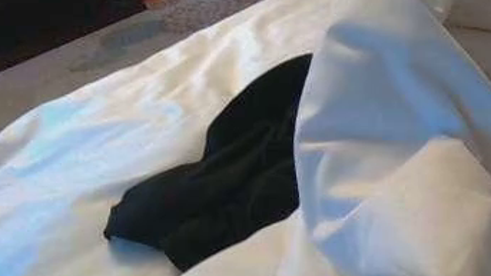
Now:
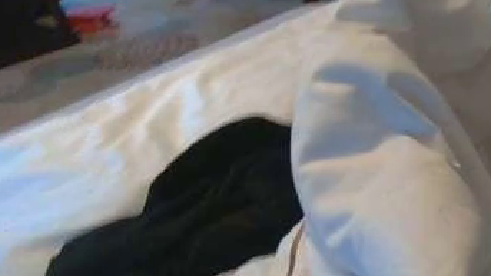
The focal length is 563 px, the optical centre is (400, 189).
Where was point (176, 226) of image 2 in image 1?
[235, 170]
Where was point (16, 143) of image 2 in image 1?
[79, 97]
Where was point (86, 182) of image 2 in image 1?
[146, 131]
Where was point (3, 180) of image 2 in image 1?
[68, 134]
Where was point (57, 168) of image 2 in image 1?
[118, 119]
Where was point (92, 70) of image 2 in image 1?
[158, 35]
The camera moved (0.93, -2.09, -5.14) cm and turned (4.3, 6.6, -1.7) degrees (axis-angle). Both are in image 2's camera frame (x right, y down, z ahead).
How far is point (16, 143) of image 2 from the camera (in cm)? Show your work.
In image 1: (79, 97)
Lens distortion: too large to triangulate
Depth by eye ≈ 75.6 cm
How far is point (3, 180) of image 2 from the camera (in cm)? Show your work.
In image 1: (68, 134)
Lens distortion: too large to triangulate
Depth by eye ≈ 68.8 cm
